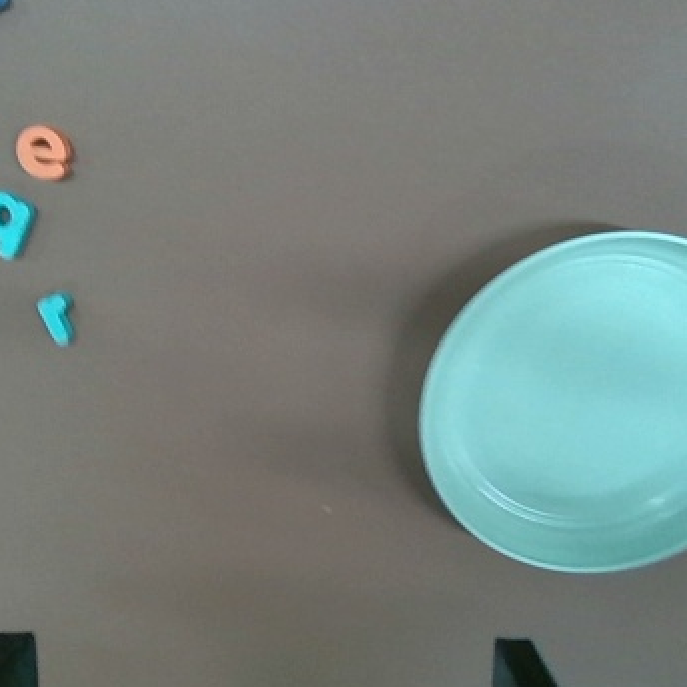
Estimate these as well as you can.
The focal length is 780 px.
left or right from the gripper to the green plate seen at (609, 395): Right
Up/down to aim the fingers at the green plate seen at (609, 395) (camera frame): Up
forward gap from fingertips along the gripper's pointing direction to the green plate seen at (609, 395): 268 mm
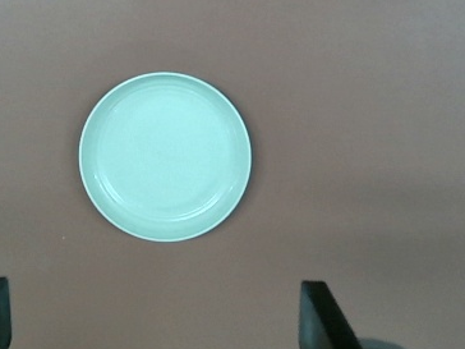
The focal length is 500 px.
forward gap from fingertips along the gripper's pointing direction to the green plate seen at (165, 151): 425 mm
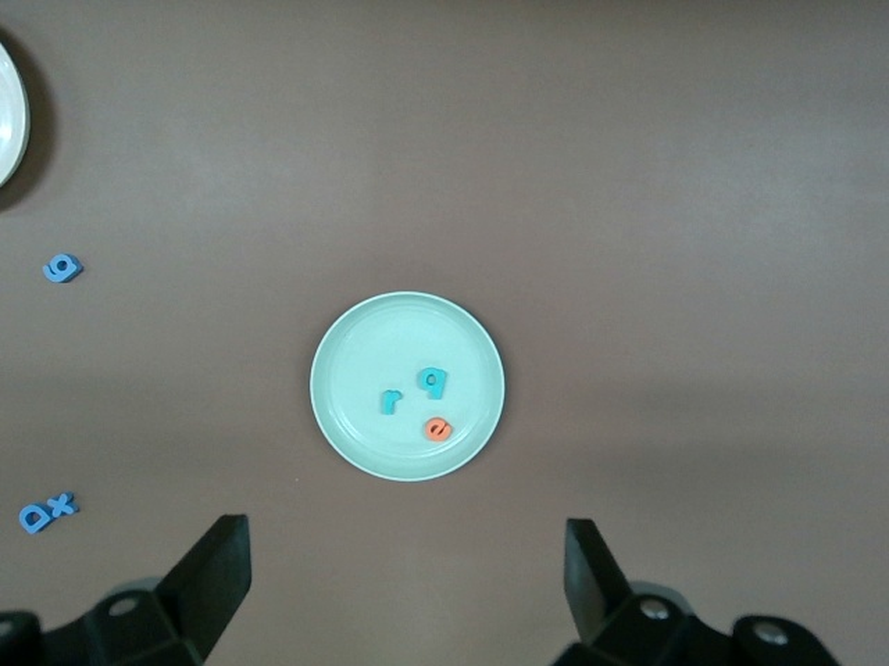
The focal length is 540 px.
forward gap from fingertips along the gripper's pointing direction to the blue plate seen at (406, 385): 404 mm
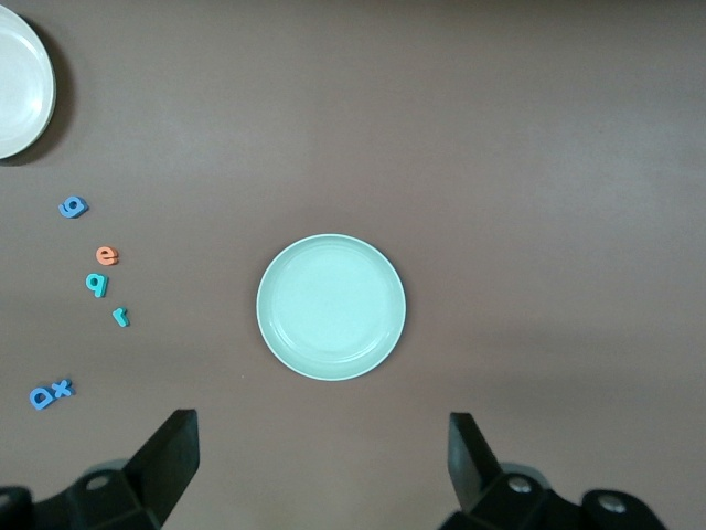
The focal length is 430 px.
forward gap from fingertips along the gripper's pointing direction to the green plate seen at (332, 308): 423 mm
